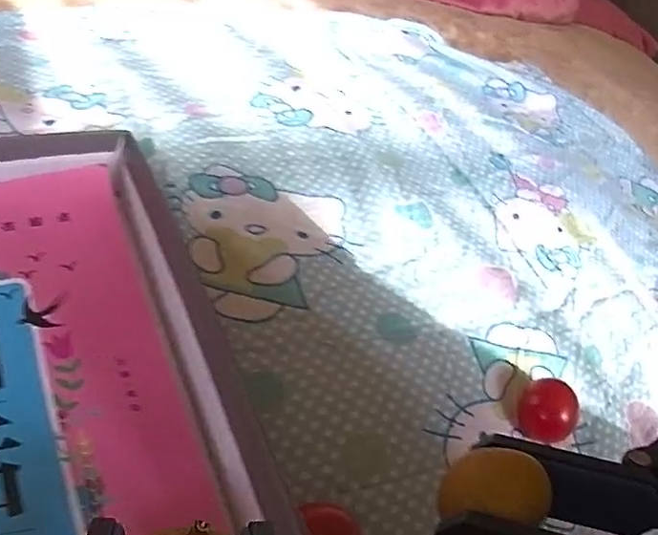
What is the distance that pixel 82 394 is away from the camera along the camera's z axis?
19.5 centimetres

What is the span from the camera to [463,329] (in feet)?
0.990

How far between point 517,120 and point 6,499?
522mm

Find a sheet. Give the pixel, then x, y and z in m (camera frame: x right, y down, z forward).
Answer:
(391, 417), at (0.027, 0.062, 0.243)

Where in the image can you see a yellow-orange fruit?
[494,487]

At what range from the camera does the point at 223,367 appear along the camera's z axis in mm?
199

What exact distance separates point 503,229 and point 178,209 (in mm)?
215

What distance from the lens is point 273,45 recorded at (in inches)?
18.91

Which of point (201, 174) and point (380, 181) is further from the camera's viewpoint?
point (380, 181)

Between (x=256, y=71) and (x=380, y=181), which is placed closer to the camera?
(x=380, y=181)

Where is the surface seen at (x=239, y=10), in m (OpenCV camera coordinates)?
(-0.071, -0.248, 0.522)

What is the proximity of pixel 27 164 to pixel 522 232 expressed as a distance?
1.007 feet

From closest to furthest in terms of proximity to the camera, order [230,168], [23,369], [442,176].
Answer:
[23,369] → [230,168] → [442,176]

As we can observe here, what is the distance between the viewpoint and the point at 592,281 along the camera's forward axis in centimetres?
37.8

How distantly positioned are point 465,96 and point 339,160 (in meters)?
0.220

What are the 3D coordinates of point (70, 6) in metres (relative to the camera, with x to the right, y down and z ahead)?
(-0.207, -0.240, 0.446)

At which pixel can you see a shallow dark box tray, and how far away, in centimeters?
(172, 229), 23.2 centimeters

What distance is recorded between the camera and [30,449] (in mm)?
173

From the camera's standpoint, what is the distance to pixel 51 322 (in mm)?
211

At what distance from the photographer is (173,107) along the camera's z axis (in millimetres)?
366
